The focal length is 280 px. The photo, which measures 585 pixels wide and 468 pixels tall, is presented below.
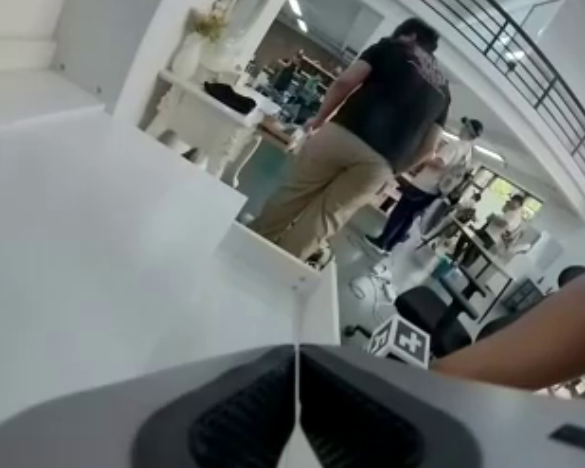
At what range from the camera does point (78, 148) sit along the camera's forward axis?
1.332 feet

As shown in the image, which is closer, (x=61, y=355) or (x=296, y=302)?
(x=61, y=355)

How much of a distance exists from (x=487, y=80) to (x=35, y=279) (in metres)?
5.014

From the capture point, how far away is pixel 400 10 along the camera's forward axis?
3.071 metres

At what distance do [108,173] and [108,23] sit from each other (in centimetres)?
35.2

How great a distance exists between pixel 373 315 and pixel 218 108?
85.11 inches

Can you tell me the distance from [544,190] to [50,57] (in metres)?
7.017

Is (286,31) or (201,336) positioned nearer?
(201,336)

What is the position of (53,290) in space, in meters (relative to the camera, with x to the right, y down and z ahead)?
(-0.245, 0.063, 0.244)

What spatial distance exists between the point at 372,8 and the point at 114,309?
4407mm

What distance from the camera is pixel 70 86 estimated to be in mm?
494

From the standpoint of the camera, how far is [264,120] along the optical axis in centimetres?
160.9

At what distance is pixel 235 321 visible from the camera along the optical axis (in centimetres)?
52.3

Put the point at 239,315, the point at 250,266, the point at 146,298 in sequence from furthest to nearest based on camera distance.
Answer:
the point at 250,266
the point at 239,315
the point at 146,298

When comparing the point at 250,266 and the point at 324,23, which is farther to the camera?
the point at 324,23

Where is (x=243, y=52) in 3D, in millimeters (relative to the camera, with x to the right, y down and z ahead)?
(-347, -1269, 1757)

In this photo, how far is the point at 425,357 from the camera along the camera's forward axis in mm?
356

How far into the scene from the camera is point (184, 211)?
47.2 cm

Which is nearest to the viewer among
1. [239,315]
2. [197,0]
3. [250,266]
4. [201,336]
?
[201,336]

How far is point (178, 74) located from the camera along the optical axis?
1070 mm

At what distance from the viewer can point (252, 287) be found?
0.619 m

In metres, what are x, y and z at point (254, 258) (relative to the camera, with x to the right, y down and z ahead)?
(-0.087, 0.057, 0.653)

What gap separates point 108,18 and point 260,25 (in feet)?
5.176
